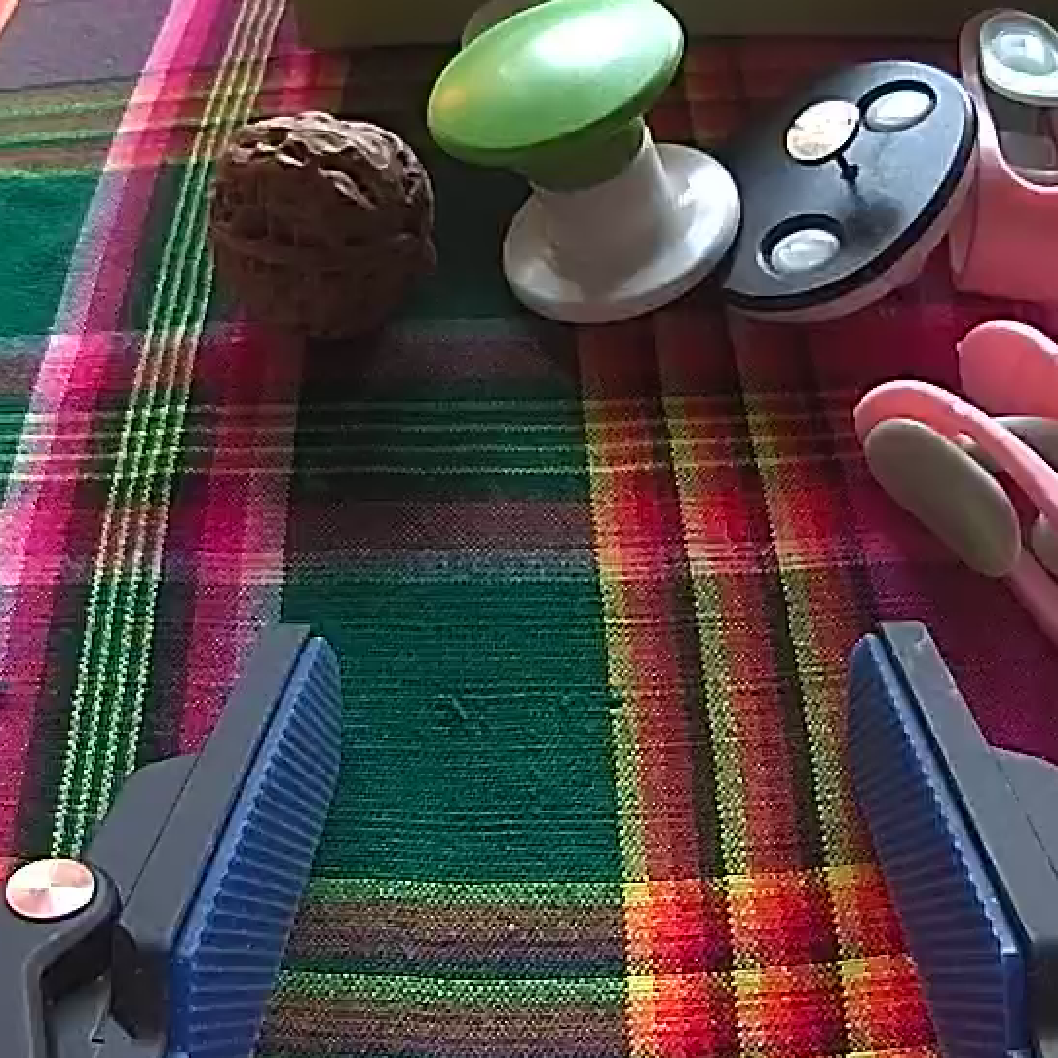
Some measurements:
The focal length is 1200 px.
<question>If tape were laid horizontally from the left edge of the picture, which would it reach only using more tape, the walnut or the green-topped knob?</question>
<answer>the green-topped knob</answer>
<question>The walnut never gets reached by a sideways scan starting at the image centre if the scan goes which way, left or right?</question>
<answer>right</answer>
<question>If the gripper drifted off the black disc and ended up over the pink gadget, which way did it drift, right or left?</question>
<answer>right</answer>
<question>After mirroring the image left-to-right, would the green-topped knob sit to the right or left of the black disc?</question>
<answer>right</answer>
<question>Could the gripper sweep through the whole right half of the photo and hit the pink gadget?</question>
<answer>yes</answer>
